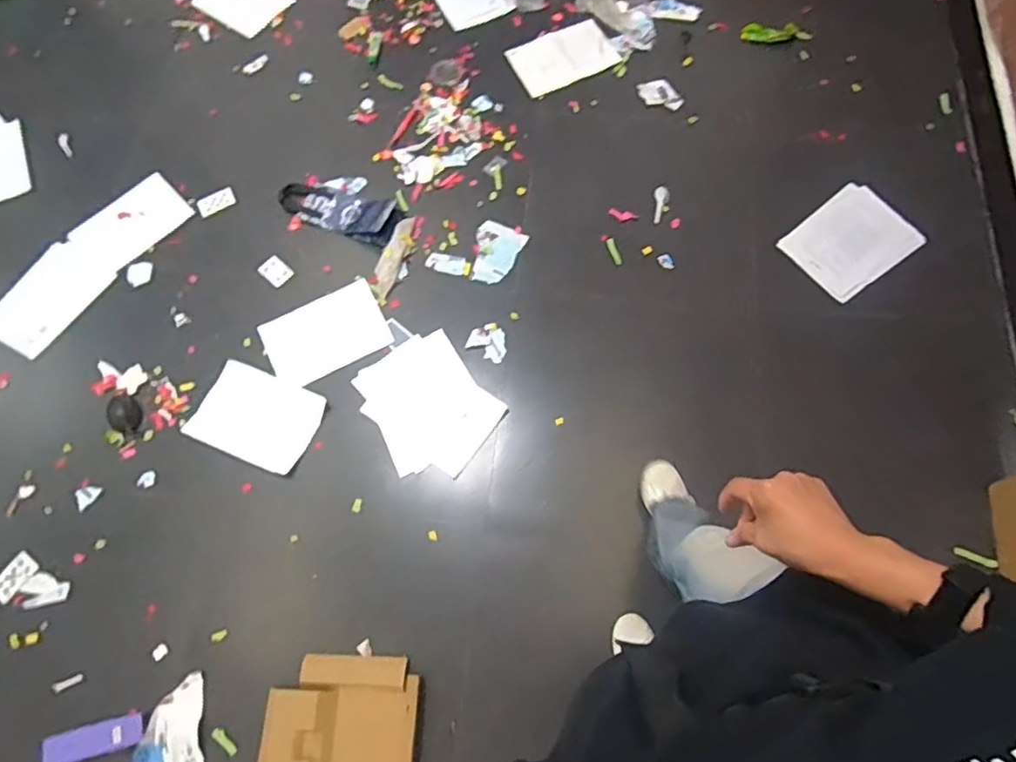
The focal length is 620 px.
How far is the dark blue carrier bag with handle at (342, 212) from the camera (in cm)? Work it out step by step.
Edges: (278, 194), (406, 217)
Physical size ~ 33.9 cm
Apparent size = sqrt((406 - 278)**2 + (217 - 194)**2) = 130 px
Distance = focal length * physical size / apparent size = 620 * 33.9 / 130 = 161.7 cm
